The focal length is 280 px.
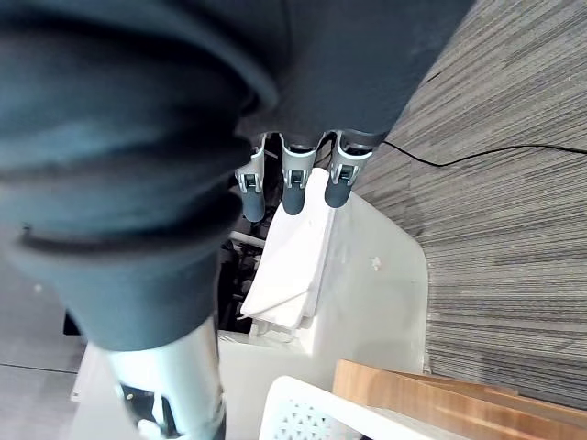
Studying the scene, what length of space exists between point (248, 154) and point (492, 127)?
0.906 meters

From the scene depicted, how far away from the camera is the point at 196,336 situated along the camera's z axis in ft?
0.219

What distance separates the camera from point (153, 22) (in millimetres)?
33

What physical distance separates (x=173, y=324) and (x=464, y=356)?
2.532 ft

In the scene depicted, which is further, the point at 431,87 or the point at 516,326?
the point at 431,87

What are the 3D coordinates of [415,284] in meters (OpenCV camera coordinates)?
(0.342, 0.141, 0.725)

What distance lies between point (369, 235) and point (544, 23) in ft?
2.313

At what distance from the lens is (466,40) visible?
2.892 feet

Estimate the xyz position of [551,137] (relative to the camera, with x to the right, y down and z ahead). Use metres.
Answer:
(0.588, -0.206, 0.598)

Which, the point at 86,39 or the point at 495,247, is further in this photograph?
the point at 495,247

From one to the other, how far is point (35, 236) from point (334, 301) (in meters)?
0.564

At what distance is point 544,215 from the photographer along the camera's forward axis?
1.884 feet

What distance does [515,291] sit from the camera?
0.584 meters

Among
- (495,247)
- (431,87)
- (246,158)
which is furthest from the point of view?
(431,87)

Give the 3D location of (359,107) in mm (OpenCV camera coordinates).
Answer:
(18, -30, 67)

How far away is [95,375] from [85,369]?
0.016 metres

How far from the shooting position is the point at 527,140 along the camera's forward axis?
64.1 cm

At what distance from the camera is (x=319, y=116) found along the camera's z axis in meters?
0.067

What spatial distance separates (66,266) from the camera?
4.7 centimetres

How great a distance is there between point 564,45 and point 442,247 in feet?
1.800

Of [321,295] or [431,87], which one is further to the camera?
[431,87]

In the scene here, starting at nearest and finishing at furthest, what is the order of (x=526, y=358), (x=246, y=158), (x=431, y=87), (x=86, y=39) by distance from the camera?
(x=86, y=39) < (x=246, y=158) < (x=526, y=358) < (x=431, y=87)

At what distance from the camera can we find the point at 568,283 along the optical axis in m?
0.510
